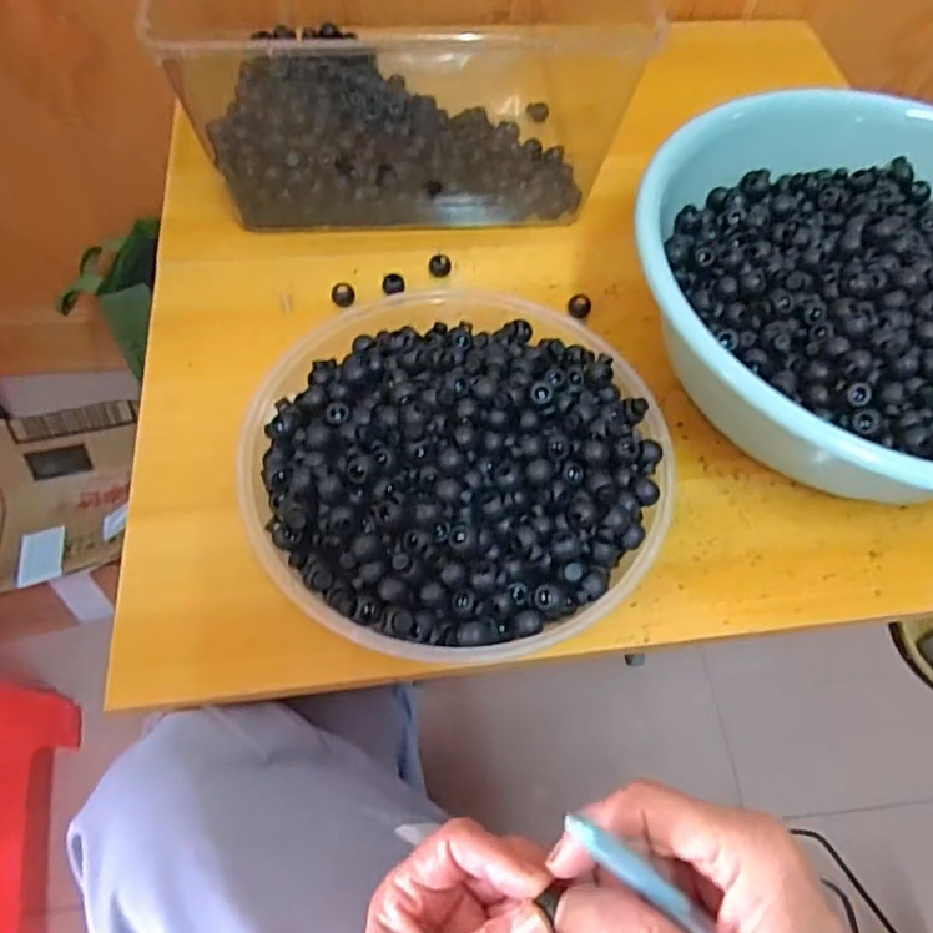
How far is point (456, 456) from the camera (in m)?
0.36
